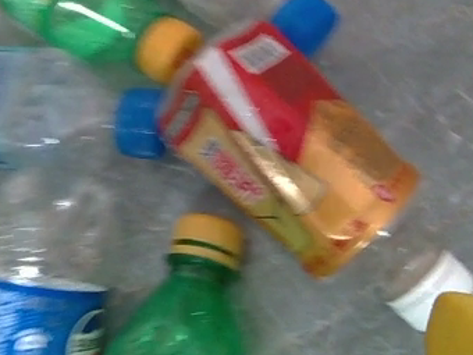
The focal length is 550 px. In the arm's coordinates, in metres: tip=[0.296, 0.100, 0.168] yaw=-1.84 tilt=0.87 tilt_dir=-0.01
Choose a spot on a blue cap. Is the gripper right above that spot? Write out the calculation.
Blue cap: pixel (305, 17)
Where the gripper would land: (287, 325)
Offset right in the image: about 0.022 m
Offset up in the image: about 0.124 m
Image right, in the arm's axes = (cos(yaw), sin(yaw)) = (cos(-1.84), sin(-1.84)) = (-0.266, -0.964)
Image up, in the arm's axes = (-sin(yaw), cos(yaw)) = (0.964, -0.266)
Move = offset right * image right + offset up * image up = 0.022 * (-0.266, -0.964) + 0.124 * (0.964, -0.266) = (0.114, -0.054) m
New position = tip + move = (0.296, 0.100) + (0.114, -0.054) = (0.410, 0.046) m
Distance to move = sqrt(0.114^2 + (-0.054)^2) = 0.126 m
Lined up (within 0.02 m)? 0.126 >= 0.02, so no
